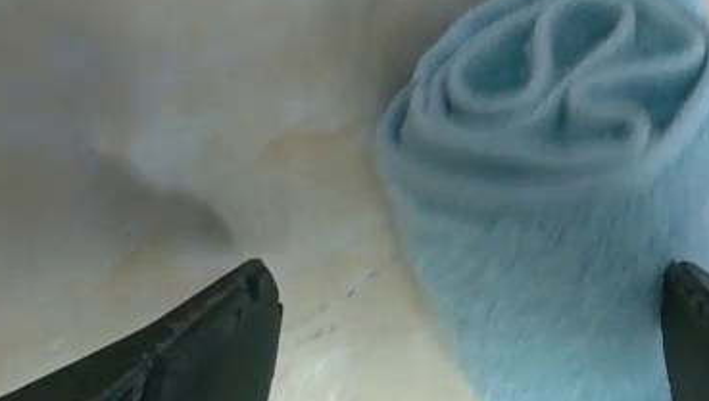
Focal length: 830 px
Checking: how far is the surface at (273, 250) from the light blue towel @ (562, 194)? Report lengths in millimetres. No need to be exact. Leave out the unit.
56

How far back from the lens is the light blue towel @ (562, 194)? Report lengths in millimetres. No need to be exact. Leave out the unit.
140

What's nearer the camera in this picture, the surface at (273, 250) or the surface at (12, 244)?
surface at (12, 244)

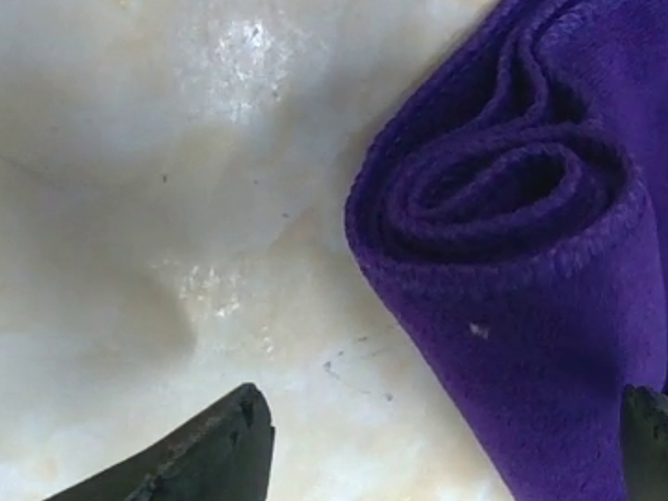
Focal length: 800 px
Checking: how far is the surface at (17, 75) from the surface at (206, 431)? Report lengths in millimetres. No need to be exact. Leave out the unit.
64

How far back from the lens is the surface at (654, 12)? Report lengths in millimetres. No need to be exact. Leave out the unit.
185

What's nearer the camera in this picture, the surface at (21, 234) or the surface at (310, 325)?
surface at (21, 234)

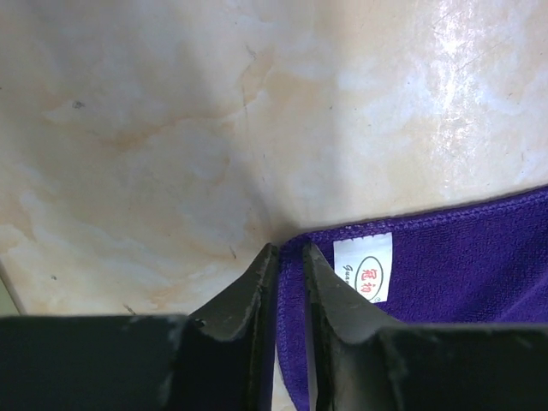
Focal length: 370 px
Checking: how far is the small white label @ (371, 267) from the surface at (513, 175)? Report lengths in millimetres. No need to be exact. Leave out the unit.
65

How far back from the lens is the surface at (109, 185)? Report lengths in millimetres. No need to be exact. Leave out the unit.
134

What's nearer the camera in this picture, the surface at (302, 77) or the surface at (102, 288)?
surface at (302, 77)

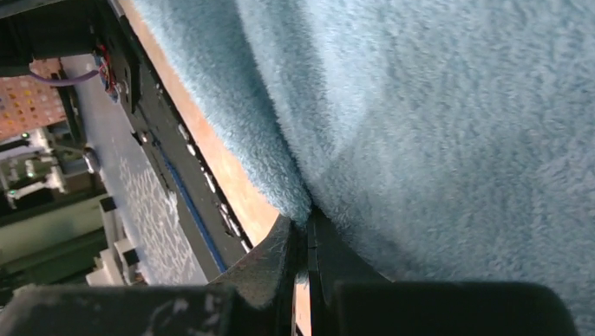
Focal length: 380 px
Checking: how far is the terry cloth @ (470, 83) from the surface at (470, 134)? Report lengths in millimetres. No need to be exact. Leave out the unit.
12

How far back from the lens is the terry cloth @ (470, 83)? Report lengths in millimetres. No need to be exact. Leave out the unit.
84

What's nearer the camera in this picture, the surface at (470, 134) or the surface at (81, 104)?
surface at (470, 134)

